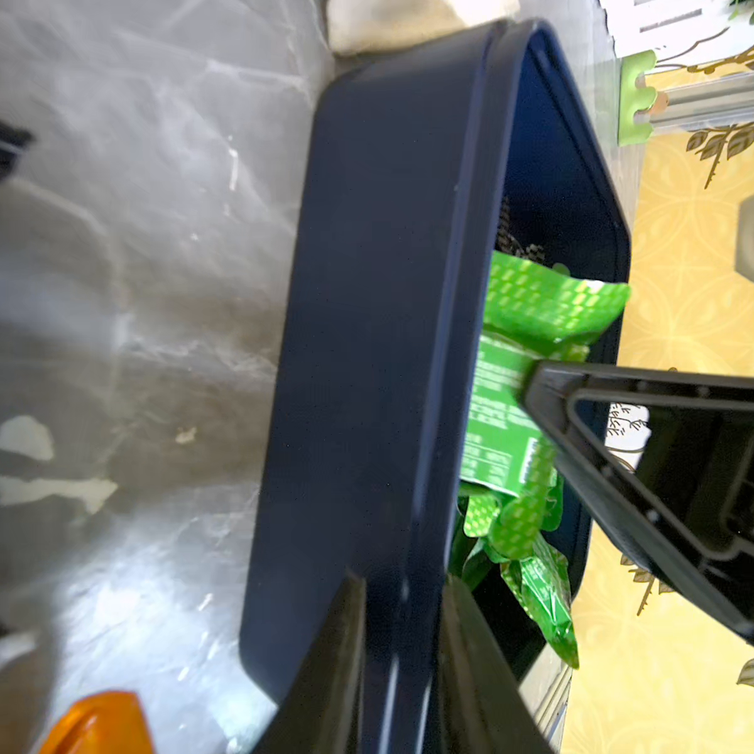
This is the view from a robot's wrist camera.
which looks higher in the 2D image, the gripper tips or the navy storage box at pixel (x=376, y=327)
the navy storage box at pixel (x=376, y=327)
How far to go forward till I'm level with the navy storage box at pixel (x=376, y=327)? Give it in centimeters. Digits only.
3.2
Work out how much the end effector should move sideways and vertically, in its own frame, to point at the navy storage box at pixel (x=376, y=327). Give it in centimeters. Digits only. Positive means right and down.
-0.4, -5.0
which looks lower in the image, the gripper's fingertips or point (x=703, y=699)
point (x=703, y=699)
